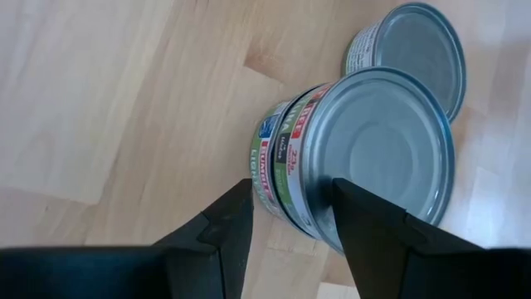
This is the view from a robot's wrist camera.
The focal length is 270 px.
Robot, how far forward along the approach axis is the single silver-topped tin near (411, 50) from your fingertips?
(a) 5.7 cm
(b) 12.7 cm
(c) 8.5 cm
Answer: c
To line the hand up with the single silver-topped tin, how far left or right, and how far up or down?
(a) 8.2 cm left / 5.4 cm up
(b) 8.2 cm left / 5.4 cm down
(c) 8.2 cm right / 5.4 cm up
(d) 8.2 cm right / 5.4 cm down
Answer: c
